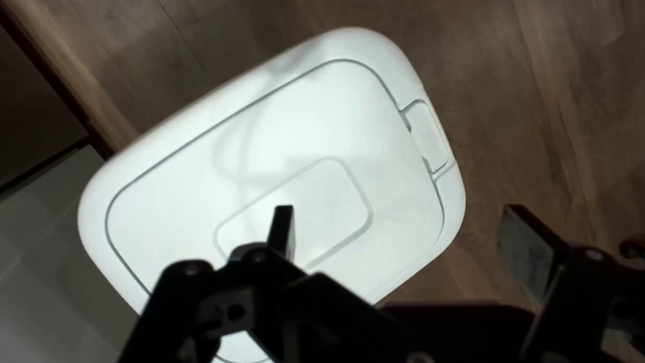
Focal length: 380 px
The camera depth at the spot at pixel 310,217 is 42 cm.
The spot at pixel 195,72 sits 88 cm from the camera.
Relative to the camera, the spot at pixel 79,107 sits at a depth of 83 cm.
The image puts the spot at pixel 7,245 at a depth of 40 cm.
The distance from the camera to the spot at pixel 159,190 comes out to 37 cm.
